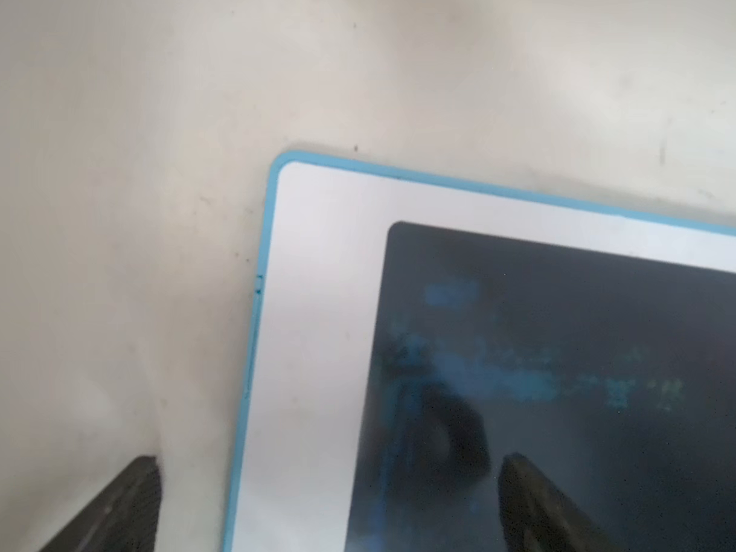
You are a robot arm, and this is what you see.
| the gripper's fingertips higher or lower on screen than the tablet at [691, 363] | lower |
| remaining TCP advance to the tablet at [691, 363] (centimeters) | 1.8 |
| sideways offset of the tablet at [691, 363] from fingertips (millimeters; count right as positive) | 92 |
